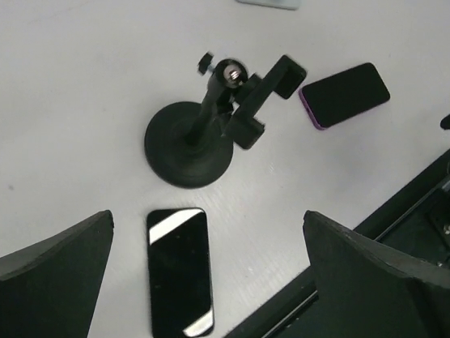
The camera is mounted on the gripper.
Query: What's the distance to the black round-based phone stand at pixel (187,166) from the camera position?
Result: 38.2 cm
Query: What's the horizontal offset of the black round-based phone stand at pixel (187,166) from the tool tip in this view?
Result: Left by 2.7 cm
